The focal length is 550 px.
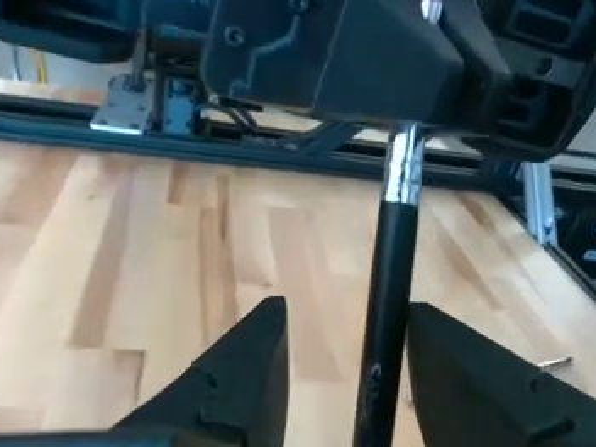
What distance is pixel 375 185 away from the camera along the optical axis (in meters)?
0.582

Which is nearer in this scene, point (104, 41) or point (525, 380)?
point (525, 380)

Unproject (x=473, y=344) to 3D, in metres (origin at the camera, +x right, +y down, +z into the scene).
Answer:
(0.027, 0.019, 0.084)

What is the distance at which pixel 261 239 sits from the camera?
44.6 cm

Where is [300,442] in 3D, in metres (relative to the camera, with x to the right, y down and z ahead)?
(0.001, 0.112, 0.278)

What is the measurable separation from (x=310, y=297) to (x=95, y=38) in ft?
0.889

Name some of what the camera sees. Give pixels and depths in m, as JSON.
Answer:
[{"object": "silver ferrule", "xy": [402, 173], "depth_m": 0.106}, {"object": "slim makeup brush", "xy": [380, 325], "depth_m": 0.105}]

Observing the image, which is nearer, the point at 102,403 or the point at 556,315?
the point at 102,403

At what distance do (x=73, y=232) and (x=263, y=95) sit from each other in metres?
0.319

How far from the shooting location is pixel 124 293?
35.6 centimetres

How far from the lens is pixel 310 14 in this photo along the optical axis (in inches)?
4.63

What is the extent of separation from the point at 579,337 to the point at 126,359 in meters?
0.323

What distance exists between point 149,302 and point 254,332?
28.1 cm

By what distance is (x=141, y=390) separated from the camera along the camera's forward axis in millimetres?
290

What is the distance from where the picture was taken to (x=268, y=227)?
1.525 feet

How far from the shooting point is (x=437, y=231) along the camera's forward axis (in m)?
0.516

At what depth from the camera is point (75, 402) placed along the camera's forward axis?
0.276 m

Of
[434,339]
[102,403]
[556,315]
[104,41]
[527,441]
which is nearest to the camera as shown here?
[527,441]
